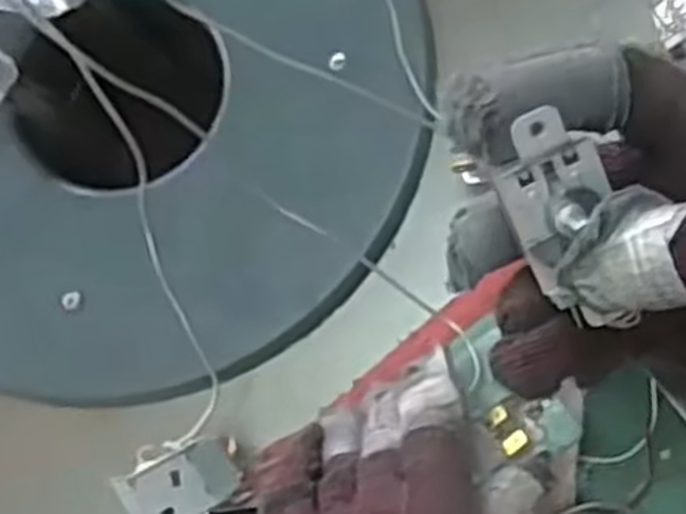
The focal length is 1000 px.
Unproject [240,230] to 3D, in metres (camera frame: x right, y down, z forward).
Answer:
(-0.046, -0.012, 0.526)

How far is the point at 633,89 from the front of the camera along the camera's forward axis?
279 millimetres

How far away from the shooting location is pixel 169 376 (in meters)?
0.504

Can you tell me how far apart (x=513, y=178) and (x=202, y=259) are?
0.276 metres

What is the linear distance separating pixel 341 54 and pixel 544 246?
0.288m

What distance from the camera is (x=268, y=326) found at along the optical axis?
1.677 ft

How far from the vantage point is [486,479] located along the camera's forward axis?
1.297 feet

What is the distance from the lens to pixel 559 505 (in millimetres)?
449

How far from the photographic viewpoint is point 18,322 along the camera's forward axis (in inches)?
21.78

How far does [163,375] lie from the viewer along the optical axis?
505mm

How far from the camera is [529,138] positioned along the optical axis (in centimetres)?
26.3

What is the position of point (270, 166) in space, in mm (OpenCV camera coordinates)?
(-32, -44, 533)

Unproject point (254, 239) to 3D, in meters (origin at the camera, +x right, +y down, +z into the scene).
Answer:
(-0.039, -0.008, 0.524)

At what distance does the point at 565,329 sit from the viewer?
0.955 ft
